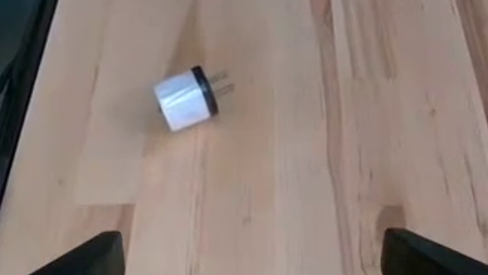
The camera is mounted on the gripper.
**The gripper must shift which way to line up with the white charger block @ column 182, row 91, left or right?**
The answer is left.

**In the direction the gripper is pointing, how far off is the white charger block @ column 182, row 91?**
Around 21.0cm to go.

